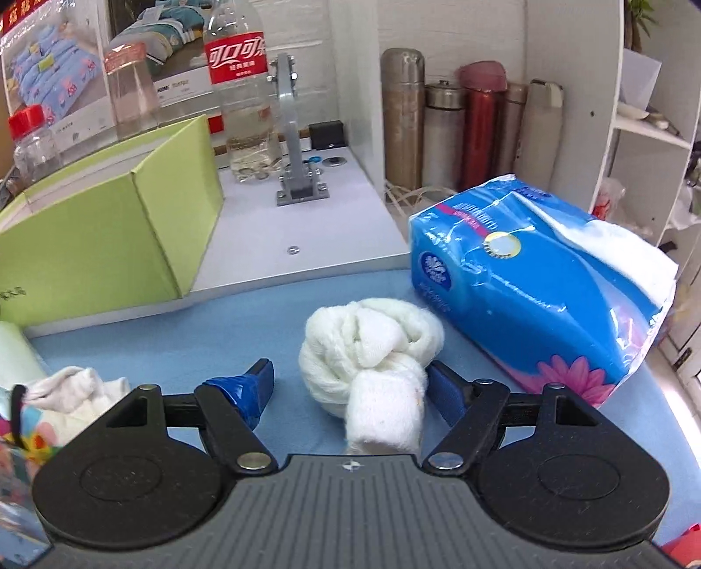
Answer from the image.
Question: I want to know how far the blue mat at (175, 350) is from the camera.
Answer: approximately 17 centimeters

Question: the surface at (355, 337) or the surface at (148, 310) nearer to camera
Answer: the surface at (355, 337)

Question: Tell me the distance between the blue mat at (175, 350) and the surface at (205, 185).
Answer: approximately 14 centimeters

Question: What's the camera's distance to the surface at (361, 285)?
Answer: approximately 20 centimeters

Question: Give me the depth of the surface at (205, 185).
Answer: approximately 24 centimeters

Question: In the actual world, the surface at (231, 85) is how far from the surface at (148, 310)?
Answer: approximately 21 centimeters

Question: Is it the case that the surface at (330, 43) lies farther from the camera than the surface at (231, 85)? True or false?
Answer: true

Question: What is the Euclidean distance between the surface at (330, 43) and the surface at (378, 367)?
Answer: approximately 42 centimeters

